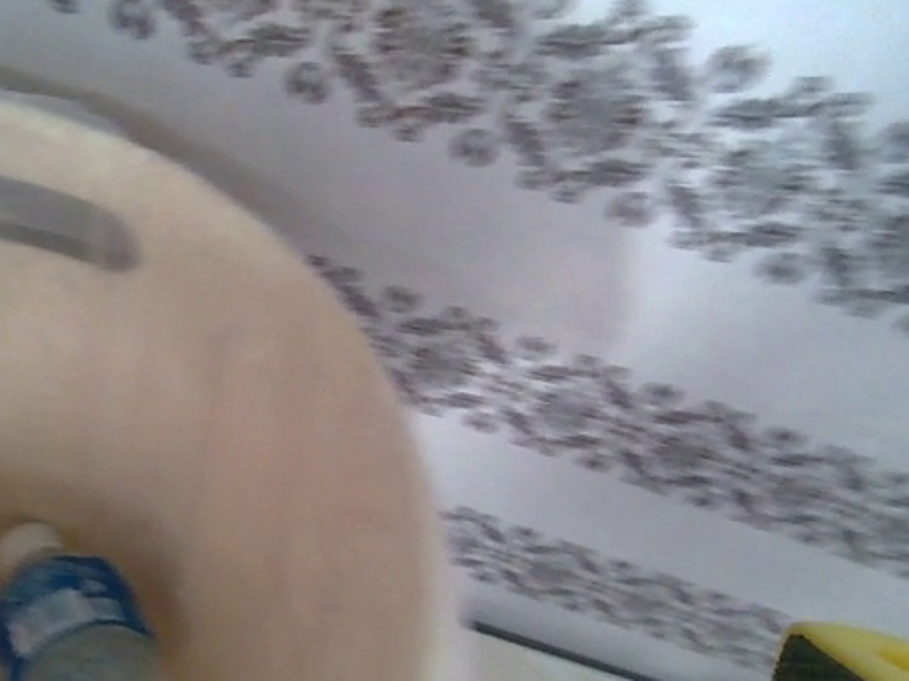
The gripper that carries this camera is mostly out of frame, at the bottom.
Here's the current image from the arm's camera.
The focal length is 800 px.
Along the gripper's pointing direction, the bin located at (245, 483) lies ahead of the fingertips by 16 centimeters.
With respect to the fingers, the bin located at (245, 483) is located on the left.
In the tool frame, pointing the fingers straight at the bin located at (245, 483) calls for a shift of 5 centimeters to the left and 9 centimeters down.
